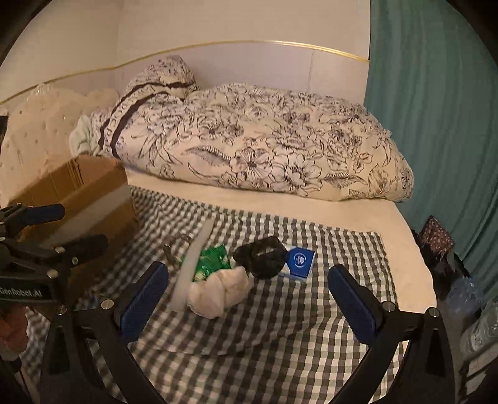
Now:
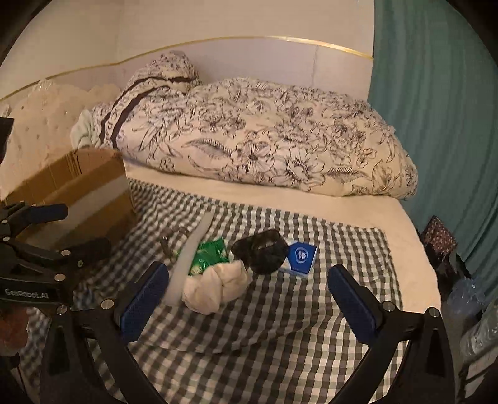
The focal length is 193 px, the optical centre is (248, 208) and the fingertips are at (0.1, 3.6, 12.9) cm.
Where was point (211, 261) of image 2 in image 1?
[214, 267]
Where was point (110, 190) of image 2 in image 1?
[113, 199]
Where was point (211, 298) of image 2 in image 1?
[215, 303]
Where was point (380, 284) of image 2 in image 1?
[376, 286]
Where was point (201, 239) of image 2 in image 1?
[203, 246]
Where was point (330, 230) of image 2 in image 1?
[327, 235]
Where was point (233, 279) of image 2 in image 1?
[235, 284]
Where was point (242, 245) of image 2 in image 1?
[242, 252]
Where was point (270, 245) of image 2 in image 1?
[269, 251]
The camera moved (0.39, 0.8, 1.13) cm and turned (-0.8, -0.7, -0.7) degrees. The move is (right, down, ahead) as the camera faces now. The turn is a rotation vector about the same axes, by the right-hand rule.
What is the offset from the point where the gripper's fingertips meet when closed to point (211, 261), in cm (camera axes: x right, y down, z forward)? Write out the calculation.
Match in image 1: (214, 267)
Lens distortion: small
Without the rotation = (214, 267) rotated by (0.8, 0.7, 0.7) degrees = (216, 264)
Parallax in x = 216 - 211 = 5 px, too small to triangulate
Depth by eye ≈ 27.0 cm
Right of the camera ≈ -5.4 cm
Down from the camera ≈ 7.6 cm
Offset = (right, down, depth) - fingertips = (-5.4, 7.6, 27.0) - (0.1, 3.6, 12.9) = (-5.5, 4.0, 14.1) cm
Between the fingers? no
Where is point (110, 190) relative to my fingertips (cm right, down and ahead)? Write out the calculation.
Match in image 1: (113, 199)
Lens distortion: too large to triangulate
Depth by eye ≈ 25.3 cm
Right of the camera ≈ -22.3 cm
Down from the camera ≈ -3.1 cm
Offset = (right, down, depth) - fingertips = (-22.3, -3.1, 25.3) - (0.1, 3.6, 12.9) = (-22.4, -6.7, 12.4) cm
Between the fingers? no
